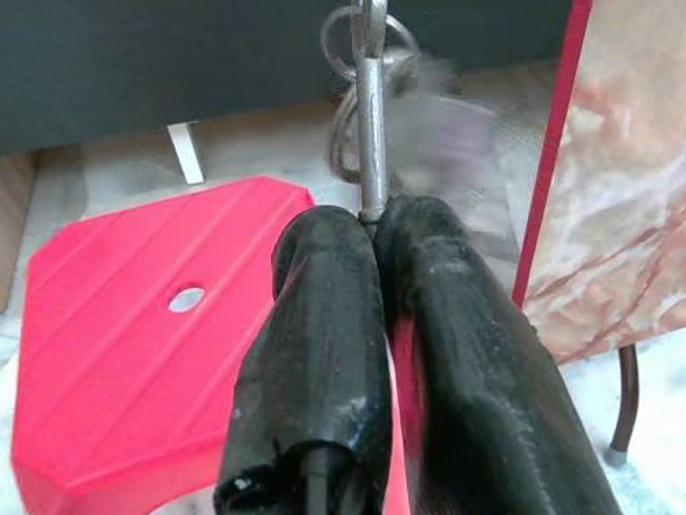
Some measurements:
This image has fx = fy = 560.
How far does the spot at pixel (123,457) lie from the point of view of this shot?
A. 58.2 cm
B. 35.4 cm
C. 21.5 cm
B
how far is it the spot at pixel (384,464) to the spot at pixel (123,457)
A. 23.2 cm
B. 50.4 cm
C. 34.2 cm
C
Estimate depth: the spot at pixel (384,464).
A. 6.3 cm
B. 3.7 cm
A
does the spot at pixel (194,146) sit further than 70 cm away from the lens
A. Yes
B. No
A
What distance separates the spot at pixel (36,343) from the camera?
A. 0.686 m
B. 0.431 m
B
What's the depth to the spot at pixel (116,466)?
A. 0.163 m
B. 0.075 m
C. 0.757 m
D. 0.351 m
D
